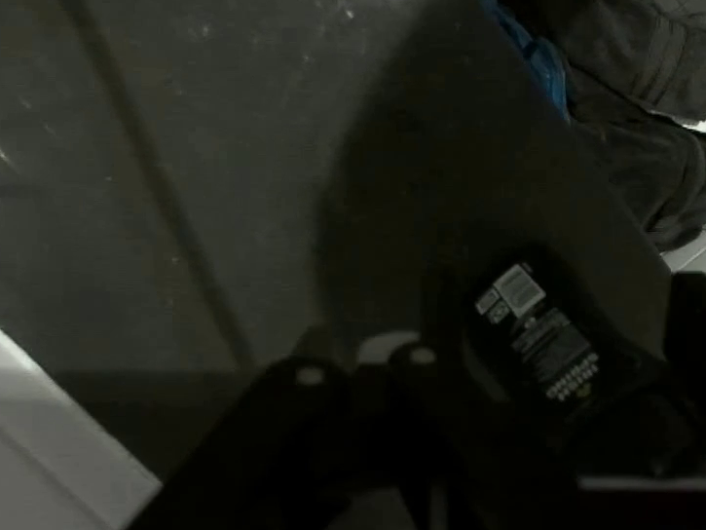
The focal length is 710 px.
Input: Along the viewing direction, how far away is the surface at (533, 120) (centimeters)? A rough figure will do.
Output: 26 centimeters
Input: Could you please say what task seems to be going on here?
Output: The gripper seems to be reaching toward or handling a dark object with pale print on it.
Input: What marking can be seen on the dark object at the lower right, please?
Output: Pale printed text and symbols
Input: How far is the surface at (123, 360) from me, looking through this camera (centimeters)? A rough figure will do.
Output: 29 centimeters
Input: Less than 40 centimeters from the camera: is that where the spot near (538, 334) is?
Output: yes
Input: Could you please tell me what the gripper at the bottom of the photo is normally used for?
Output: It is normally used for grasping and holding objects.
